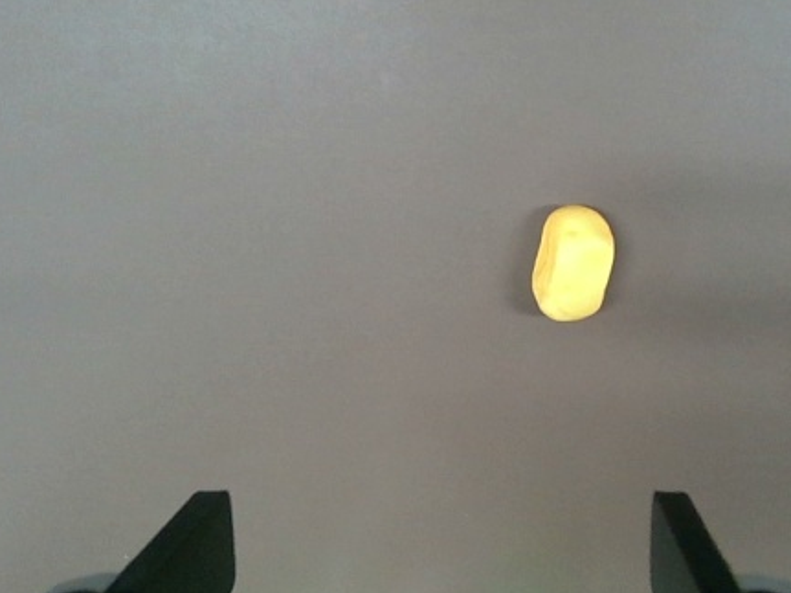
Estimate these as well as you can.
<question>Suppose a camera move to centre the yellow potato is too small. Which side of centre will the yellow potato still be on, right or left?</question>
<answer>Right.</answer>
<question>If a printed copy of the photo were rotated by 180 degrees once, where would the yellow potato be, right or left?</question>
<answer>Left.</answer>
